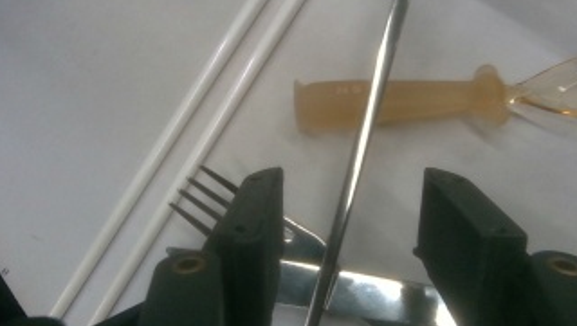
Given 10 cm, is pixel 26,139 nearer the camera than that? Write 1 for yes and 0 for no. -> 0
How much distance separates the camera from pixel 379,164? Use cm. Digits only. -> 14.9
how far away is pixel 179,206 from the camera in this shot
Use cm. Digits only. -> 15.9
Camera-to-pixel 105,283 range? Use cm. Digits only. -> 15.3
